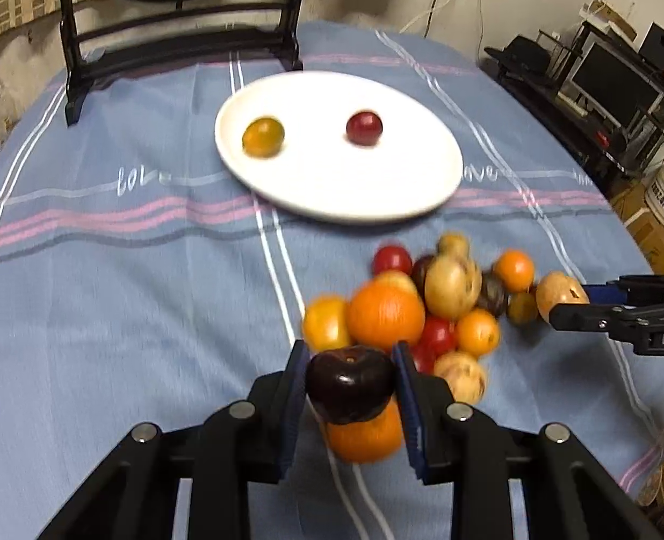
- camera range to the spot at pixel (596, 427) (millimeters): 201
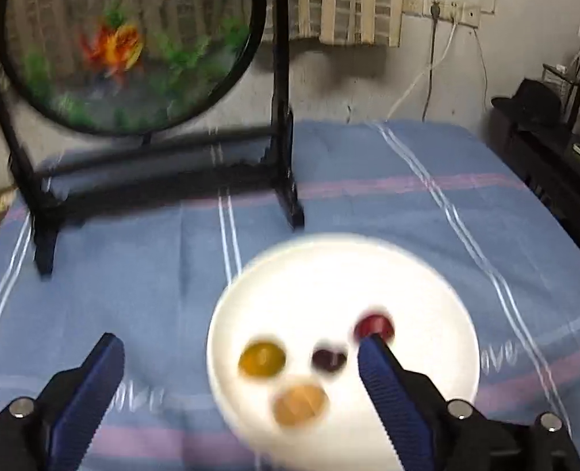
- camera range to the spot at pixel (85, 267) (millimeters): 382
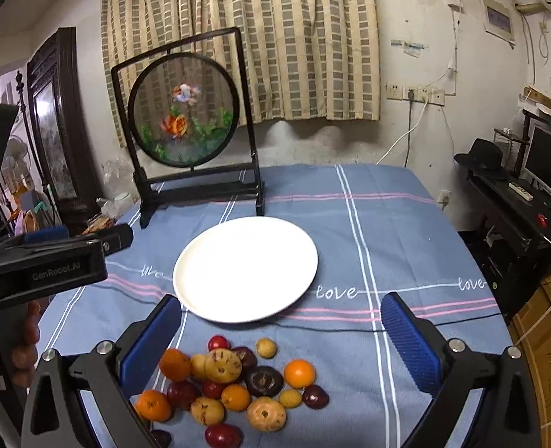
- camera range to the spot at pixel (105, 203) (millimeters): 1230
